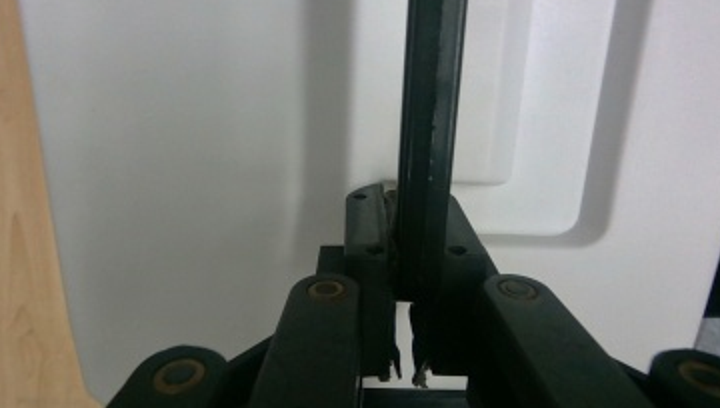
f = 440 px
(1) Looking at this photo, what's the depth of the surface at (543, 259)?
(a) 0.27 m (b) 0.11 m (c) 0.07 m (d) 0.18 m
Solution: d
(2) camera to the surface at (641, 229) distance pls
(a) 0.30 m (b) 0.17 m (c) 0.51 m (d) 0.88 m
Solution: b
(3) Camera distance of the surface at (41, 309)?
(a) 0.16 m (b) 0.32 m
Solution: b
